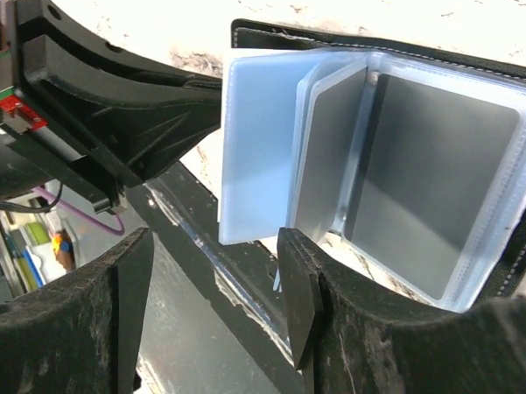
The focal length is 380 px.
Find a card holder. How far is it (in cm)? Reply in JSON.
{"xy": [389, 149], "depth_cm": 17.1}
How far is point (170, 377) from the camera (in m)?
0.59
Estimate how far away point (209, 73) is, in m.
0.26
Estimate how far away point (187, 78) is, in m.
0.21
